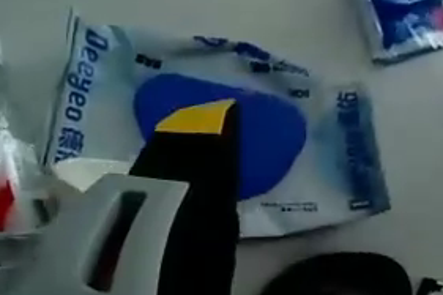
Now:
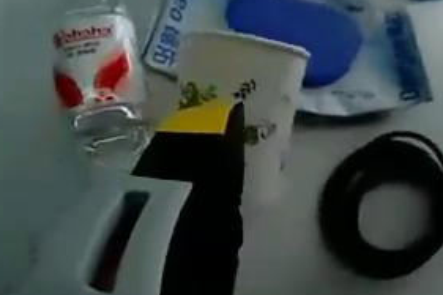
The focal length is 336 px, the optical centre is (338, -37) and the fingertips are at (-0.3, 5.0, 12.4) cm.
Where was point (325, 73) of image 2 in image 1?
[256, 179]
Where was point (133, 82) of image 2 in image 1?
[21, 212]
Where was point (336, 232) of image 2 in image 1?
out of view
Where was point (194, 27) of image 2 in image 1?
[97, 127]
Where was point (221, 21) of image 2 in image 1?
[128, 117]
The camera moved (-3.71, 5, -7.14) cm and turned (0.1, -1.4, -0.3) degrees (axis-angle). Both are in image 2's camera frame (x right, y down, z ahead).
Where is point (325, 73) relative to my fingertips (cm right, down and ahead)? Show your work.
Same point in image 1: (256, 179)
Lens distortion: too large to triangulate
Estimated depth ≈ 23.4 cm
Right of the camera ≈ -0.9 cm
Down from the camera ≈ 7.9 cm
Offset = (right, down, depth) - fingertips = (-0.9, 7.9, 23.4) - (-0.3, 5.0, 12.4) = (-0.6, 2.9, 11.0) cm
Between the fingers? no
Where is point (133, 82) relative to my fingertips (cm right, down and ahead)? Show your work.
Same point in image 1: (21, 212)
Lens distortion: too large to triangulate
Estimated depth ≈ 13.3 cm
Right of the camera ≈ -10.0 cm
Down from the camera ≈ 5.8 cm
Offset = (right, down, depth) - fingertips = (-10.0, 5.8, 13.3) - (-0.3, 5.0, 12.4) = (-9.7, 0.8, 0.9) cm
Between the fingers? no
